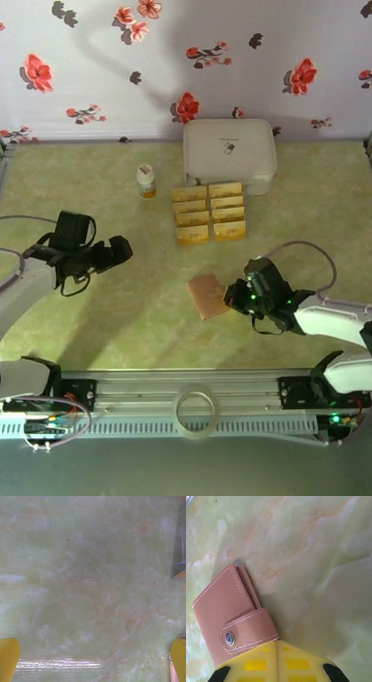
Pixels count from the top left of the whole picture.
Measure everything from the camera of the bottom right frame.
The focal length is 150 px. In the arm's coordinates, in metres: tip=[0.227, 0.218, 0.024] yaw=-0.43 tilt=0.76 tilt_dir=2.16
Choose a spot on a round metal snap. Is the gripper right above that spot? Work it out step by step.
Round metal snap: pixel (229, 638)
Going straight down, the gripper lands at: (287, 641)
Error right in the picture ≈ -0.037 m
Error up in the picture ≈ -0.001 m
Picture right, in the arm's axes = (cos(yaw), sin(yaw)) = (cos(-0.43), sin(-0.43)) = (0.909, -0.417)
Picture up, in the arm's axes = (-sin(yaw), cos(yaw)) = (0.417, 0.909)
Move = error right · picture right + error up · picture up = -0.037 · (0.909, -0.417) + (-0.001) · (0.417, 0.909) = (-0.034, 0.015) m
New position = tip + move = (0.227, 0.218) + (-0.034, 0.015) = (0.193, 0.233) m
Distance to move = √((-0.034)² + 0.015²) = 0.037 m
Lined up (within 0.02 m)? 0.037 ≥ 0.02, so no
